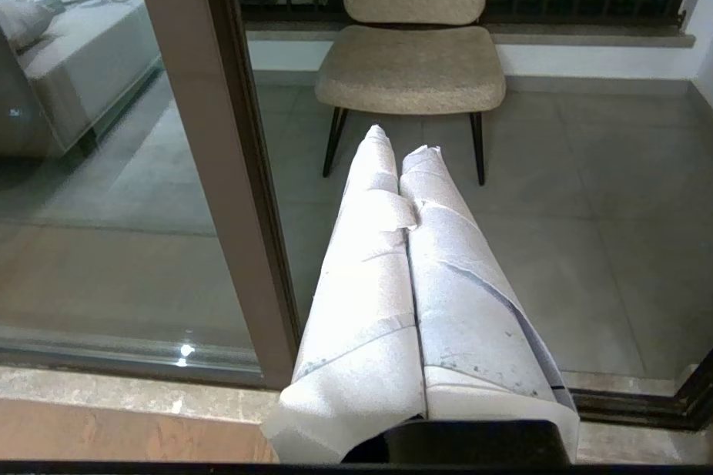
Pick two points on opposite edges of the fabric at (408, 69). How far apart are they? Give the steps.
Real size ≈ 63.3 cm
Edge pixels: (320, 69), (502, 71)
Apparent size = √((502 - 320)² + (71 - 69)²) = 182 px
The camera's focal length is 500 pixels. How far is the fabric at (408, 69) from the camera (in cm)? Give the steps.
Distance from the camera = focal length × real size / apparent size = 500 × 63.3 / 182 = 173.9 cm
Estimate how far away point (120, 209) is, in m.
0.874
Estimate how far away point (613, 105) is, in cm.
216.1
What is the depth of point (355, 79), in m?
1.713
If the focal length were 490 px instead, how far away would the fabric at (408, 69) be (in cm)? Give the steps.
Distance from the camera = focal length × real size / apparent size = 490 × 63.3 / 182 = 170.4 cm
